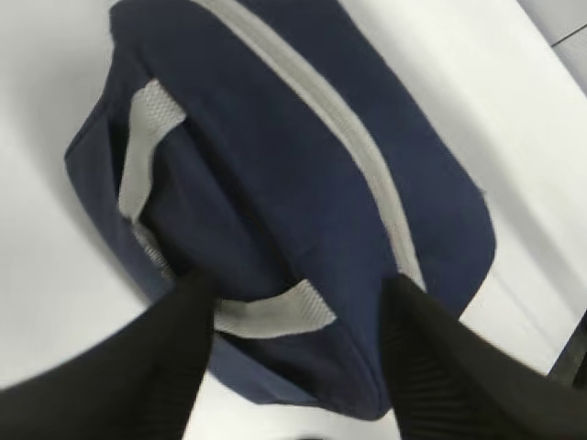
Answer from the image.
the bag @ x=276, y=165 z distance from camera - 18.1 cm
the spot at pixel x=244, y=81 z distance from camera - 18.2 cm
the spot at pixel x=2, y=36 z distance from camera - 37.2 cm
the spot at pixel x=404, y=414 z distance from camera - 10.1 cm
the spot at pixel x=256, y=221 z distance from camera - 18.7 cm
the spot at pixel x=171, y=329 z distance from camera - 8.5 cm
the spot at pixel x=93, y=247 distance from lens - 35.2 cm
